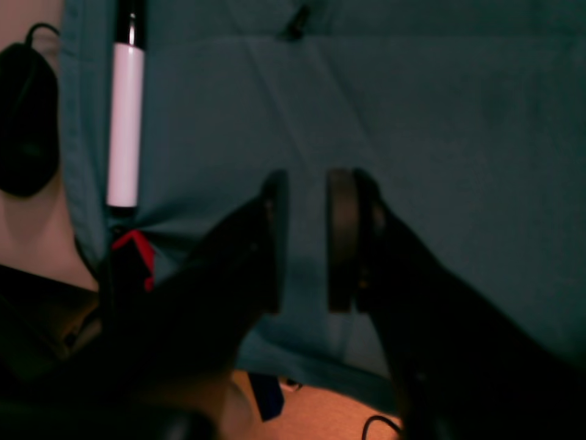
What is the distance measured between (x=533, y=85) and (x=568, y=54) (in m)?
0.016

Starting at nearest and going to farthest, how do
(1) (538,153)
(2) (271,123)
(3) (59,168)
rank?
(1) (538,153)
(2) (271,123)
(3) (59,168)

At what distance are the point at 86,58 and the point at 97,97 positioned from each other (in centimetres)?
2.5

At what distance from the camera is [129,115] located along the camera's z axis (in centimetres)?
21.3

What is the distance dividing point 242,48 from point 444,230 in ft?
0.479

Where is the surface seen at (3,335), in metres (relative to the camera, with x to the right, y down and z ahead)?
(-0.485, 0.195, 0.589)

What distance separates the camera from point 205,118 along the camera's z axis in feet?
0.664

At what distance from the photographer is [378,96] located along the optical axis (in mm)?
159

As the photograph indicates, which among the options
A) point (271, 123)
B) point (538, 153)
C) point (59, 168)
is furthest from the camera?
point (59, 168)

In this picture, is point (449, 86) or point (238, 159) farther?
point (238, 159)

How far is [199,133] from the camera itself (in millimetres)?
205

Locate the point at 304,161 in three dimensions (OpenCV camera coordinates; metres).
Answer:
(0.007, -0.031, 0.178)

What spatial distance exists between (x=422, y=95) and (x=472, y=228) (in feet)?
0.216

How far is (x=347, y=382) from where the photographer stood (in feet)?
0.583

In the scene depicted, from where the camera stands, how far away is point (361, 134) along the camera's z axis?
0.164m

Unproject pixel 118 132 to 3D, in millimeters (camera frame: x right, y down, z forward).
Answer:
(-107, -54, 214)

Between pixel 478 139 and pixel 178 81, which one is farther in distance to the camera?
pixel 178 81

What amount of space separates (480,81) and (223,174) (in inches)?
5.56

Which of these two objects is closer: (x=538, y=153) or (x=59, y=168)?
(x=538, y=153)

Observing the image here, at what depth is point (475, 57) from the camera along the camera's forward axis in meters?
0.140

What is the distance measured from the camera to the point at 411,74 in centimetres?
15.2

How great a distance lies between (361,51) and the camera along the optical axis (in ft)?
0.527

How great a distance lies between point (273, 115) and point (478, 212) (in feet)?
0.381
